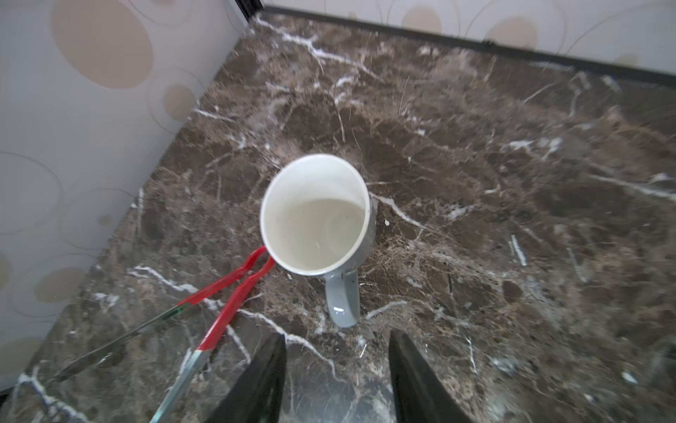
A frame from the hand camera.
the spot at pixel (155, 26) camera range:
357 mm
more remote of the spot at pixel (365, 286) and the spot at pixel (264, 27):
the spot at pixel (264, 27)
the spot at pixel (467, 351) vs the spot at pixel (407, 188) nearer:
the spot at pixel (467, 351)
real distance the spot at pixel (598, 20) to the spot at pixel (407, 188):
244 mm
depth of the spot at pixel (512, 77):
259 mm
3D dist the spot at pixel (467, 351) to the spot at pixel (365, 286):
100 mm
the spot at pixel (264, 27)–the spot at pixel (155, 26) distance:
160 mm
